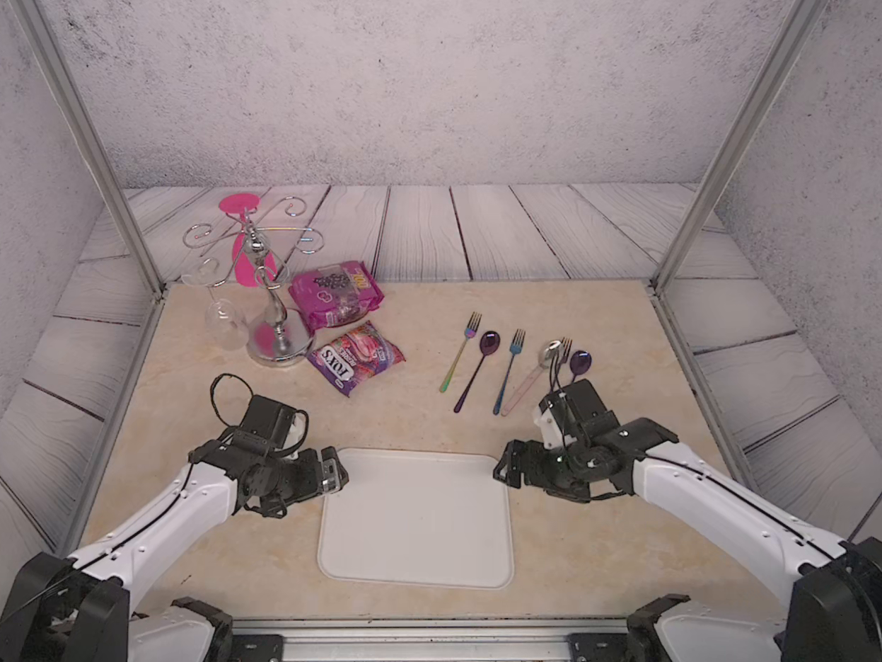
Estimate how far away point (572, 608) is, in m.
0.798
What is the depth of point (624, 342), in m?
1.128
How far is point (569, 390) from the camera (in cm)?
68.2
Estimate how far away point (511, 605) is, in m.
0.804
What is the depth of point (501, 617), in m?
0.810
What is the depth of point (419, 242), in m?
1.183
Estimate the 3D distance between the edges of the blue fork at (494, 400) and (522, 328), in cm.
18.2
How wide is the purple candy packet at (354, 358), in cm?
14.3
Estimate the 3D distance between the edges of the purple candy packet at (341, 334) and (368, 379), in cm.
11.3
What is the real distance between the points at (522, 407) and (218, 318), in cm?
58.6
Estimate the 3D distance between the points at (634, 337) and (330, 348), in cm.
64.3
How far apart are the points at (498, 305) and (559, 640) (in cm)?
65.4
